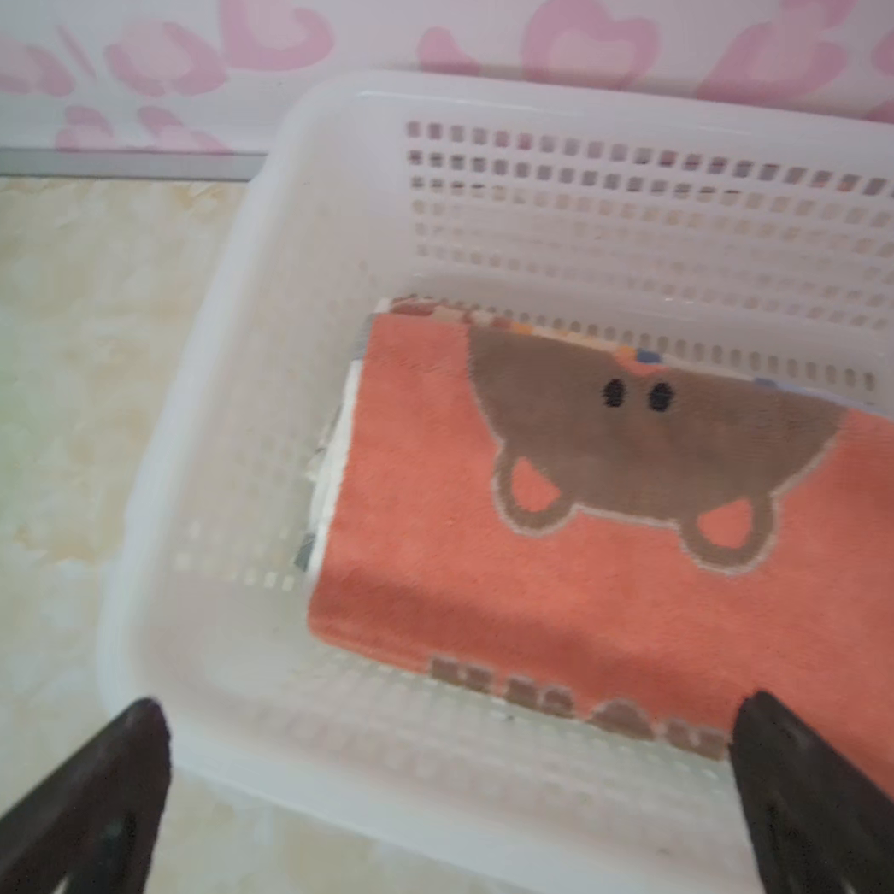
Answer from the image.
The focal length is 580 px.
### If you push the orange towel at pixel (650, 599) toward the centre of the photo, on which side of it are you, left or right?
right

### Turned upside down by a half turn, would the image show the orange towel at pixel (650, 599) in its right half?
no

